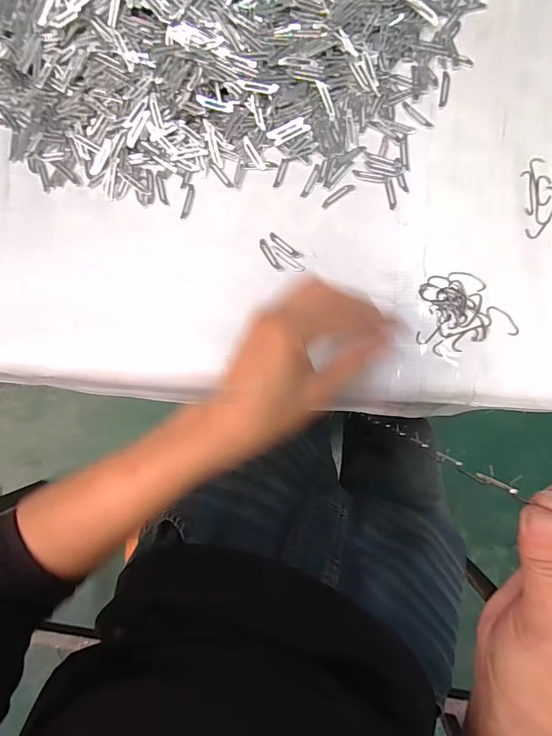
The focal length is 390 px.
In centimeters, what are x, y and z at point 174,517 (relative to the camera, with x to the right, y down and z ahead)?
(-9.8, 14.4, 37.4)

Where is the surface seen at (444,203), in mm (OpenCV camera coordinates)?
(146, -142, 337)

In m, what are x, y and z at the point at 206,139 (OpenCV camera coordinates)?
(-0.061, -0.201, 0.342)

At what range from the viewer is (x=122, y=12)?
12.54 inches

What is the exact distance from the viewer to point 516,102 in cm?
33.4

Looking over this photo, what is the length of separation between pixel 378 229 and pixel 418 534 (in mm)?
325

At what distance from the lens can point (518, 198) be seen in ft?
1.091

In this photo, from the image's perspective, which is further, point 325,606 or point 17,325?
point 17,325

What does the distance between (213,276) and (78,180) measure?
0.154 m

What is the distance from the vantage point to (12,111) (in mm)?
353

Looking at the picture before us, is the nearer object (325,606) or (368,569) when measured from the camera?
(325,606)

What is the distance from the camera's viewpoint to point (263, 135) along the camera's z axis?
34.2 cm

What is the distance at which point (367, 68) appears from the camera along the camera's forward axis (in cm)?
33.2

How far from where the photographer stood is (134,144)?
0.344 metres

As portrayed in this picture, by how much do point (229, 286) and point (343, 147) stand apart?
0.158 m

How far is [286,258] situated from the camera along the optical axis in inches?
13.57

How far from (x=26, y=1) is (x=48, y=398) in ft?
3.333

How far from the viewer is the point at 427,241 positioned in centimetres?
33.8

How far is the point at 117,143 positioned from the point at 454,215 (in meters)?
0.302

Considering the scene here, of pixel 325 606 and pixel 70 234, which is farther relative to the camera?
pixel 70 234

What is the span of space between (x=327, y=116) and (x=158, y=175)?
0.159m
